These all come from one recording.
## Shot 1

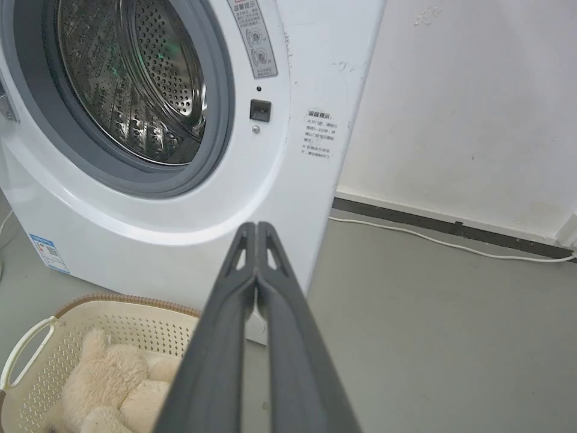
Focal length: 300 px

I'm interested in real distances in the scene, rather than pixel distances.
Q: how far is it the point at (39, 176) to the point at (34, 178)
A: 8 mm
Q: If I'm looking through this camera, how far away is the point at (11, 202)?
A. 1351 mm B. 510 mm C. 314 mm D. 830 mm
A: B
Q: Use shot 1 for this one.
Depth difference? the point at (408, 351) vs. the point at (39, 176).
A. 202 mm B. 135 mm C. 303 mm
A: A
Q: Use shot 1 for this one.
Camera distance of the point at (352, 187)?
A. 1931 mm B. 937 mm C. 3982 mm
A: B
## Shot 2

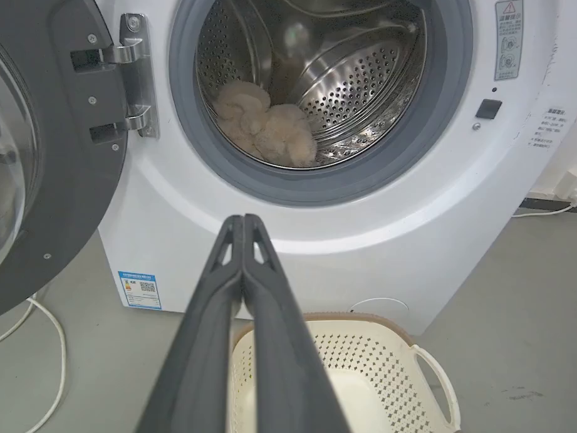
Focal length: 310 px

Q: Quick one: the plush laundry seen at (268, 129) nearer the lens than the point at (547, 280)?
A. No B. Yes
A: B
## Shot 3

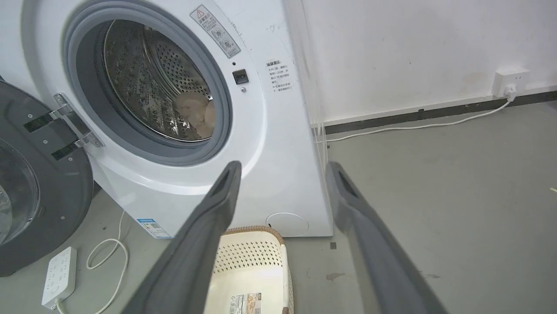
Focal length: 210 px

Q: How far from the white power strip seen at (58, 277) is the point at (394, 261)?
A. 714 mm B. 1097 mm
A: B
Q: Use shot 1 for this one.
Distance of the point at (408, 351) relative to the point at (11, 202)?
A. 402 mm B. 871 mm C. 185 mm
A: B
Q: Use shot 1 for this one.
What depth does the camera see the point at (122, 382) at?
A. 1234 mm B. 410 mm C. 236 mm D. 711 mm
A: B
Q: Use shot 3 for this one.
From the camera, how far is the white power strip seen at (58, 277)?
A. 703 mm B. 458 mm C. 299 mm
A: A
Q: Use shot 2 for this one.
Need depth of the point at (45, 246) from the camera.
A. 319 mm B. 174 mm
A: A
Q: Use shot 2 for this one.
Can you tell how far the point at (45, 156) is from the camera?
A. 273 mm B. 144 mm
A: A
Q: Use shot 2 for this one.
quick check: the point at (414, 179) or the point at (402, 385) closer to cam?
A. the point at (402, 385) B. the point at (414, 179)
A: B
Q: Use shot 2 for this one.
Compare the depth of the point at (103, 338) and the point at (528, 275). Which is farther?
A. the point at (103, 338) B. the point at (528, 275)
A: B
